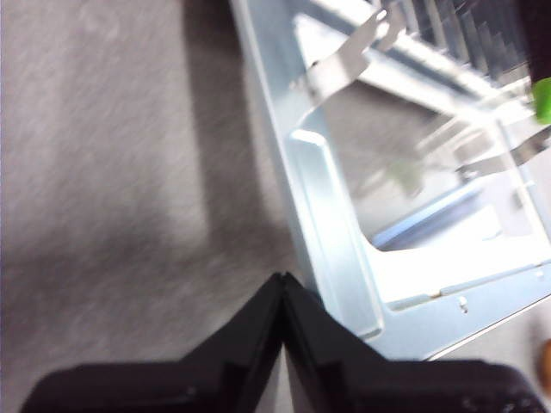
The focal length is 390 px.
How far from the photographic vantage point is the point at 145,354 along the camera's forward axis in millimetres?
144

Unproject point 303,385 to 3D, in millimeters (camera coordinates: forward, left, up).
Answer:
(88, -5, -40)

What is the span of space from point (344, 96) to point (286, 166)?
0.15 metres

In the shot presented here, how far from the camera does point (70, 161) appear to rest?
0.473 ft

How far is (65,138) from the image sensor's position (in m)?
0.14

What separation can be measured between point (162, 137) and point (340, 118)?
4.83 inches

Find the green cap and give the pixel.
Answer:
(542, 95)

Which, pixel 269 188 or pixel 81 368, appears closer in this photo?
pixel 81 368

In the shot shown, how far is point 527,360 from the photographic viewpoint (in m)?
0.36

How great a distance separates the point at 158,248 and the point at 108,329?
3.5cm

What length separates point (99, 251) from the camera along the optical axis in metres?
0.14

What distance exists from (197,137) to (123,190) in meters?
0.05

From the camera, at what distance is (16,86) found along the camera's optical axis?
138mm

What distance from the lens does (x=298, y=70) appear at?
15.1 centimetres

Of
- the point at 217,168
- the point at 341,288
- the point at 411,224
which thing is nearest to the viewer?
the point at 341,288

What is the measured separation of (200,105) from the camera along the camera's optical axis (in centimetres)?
19.2

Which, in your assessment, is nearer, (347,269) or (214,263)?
(347,269)

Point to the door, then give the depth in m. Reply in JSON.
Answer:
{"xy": [331, 216], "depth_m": 0.134}

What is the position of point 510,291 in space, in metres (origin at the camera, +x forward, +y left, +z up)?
(0.221, -0.128, -0.048)
